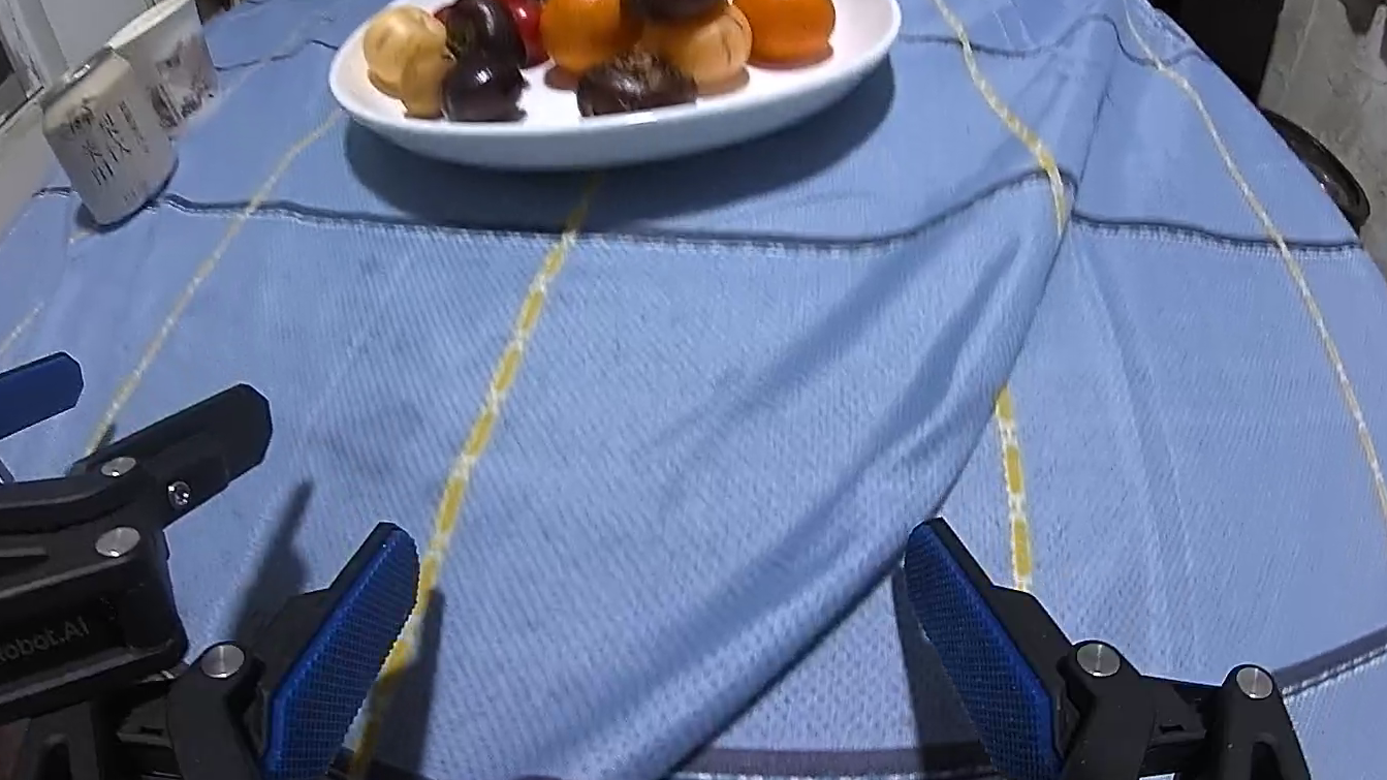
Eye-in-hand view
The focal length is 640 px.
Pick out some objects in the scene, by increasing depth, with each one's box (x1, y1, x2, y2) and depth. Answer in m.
1. pale yellow fruit: [642, 4, 753, 92], 0.218 m
2. pale yellow fruit: [362, 6, 454, 119], 0.238 m

